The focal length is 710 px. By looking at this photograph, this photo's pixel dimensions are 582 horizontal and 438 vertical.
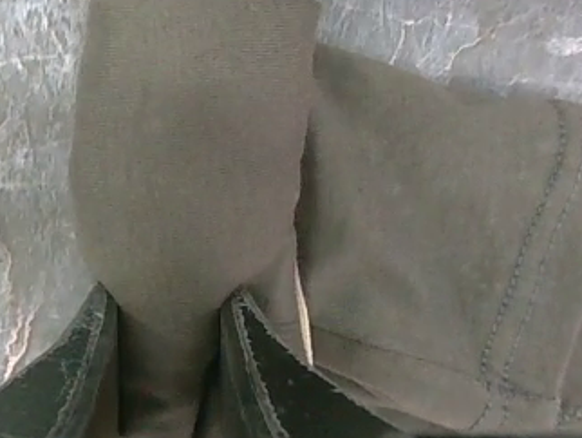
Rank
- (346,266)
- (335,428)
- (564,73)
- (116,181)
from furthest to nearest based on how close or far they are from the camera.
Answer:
(564,73)
(346,266)
(116,181)
(335,428)

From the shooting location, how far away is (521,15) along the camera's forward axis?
6.64 inches

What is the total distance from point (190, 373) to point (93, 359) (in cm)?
3.6

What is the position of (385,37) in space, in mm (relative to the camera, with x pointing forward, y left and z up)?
(159, -20, 40)

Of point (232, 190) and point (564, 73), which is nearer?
point (232, 190)

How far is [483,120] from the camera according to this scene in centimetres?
17.2

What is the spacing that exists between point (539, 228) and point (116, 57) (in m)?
0.12

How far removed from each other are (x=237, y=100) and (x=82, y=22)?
0.04 m

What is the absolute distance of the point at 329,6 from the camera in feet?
0.50

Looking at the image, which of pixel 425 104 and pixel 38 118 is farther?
pixel 425 104

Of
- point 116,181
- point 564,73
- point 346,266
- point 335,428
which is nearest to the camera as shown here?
point 335,428

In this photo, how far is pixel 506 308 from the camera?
0.19m

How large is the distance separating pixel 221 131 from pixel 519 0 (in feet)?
0.27

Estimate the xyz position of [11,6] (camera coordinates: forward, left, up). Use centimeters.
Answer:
(12.9, 5.4, 4.1)

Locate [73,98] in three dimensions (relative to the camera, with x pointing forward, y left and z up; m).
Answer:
(0.139, 0.044, 0.025)

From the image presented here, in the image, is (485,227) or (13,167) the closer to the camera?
(13,167)

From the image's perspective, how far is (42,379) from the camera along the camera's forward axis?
9.1cm

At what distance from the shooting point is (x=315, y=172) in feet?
0.49

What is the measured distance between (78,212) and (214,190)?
25 mm

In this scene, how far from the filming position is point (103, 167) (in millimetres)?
120

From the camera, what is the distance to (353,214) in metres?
0.16

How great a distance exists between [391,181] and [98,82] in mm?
70

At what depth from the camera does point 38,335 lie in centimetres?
15.5
